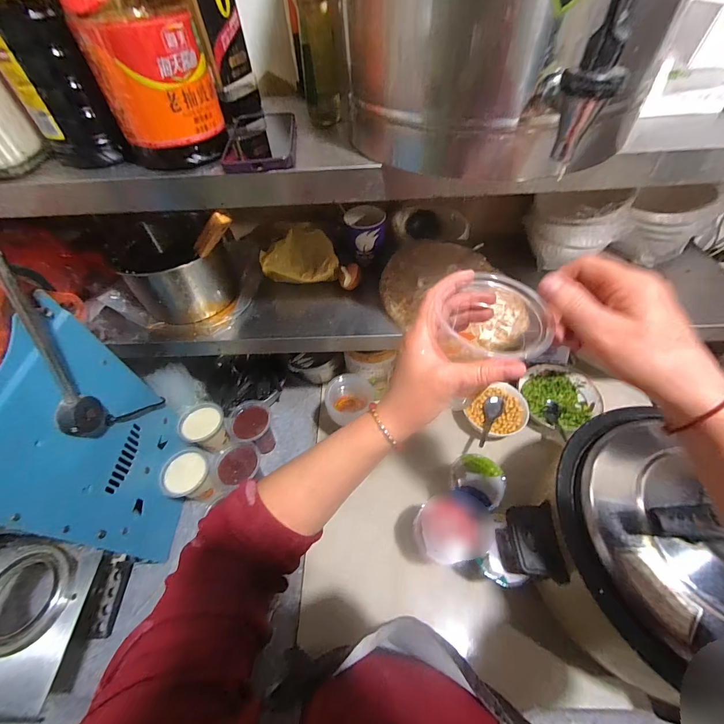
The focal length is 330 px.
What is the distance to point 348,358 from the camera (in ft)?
2.413

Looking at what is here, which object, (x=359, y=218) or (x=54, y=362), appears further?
(x=359, y=218)

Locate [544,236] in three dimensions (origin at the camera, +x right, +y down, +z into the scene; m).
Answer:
(0.339, -0.233, 0.617)

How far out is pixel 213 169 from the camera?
393mm

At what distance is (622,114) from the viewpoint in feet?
1.074

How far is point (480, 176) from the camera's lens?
0.375m

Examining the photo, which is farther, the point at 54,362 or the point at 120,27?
the point at 54,362

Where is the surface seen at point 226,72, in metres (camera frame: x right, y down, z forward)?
(-0.181, -0.385, 0.441)

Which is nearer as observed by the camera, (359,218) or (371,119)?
(371,119)

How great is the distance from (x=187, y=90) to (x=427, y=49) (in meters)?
0.246

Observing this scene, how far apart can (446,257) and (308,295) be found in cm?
28.4

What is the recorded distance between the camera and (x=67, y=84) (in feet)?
1.180

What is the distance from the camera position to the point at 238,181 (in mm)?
553

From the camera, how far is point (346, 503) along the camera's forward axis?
0.674 m

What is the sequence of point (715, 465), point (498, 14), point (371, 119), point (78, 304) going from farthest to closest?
1. point (78, 304)
2. point (371, 119)
3. point (498, 14)
4. point (715, 465)

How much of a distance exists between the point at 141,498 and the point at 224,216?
50.0cm

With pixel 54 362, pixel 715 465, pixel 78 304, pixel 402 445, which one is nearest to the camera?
pixel 715 465

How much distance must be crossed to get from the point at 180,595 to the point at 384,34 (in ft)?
1.732

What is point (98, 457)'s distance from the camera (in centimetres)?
49.8

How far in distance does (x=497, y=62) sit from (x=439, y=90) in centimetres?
5.5

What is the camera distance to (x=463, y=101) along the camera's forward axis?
33.8cm

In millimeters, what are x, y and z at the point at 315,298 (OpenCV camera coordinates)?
(-97, -132, 689)

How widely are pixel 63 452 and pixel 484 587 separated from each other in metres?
0.694
